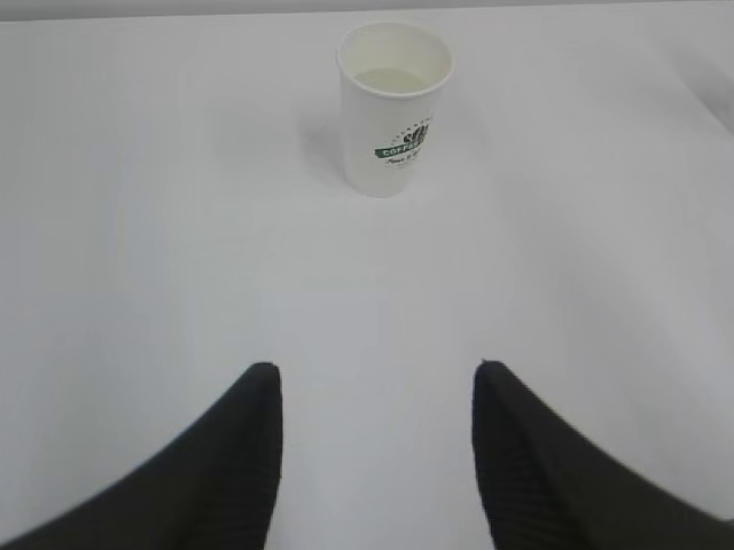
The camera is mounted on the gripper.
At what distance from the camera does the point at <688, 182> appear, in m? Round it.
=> Seen from the camera, the point at <688, 182> lies at a depth of 0.53 meters.
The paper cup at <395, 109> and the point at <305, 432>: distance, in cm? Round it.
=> The distance separating the paper cup at <395, 109> and the point at <305, 432> is roughly 22 centimeters.
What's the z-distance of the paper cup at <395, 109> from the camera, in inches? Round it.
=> The z-distance from the camera to the paper cup at <395, 109> is 15 inches.
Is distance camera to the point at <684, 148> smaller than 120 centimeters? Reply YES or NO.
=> YES
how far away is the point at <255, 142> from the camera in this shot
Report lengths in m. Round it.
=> From where the picture was taken, the point at <255, 142> is about 0.51 meters away.
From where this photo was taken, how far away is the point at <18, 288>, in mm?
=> The point at <18, 288> has a depth from the camera of 396 millimeters.
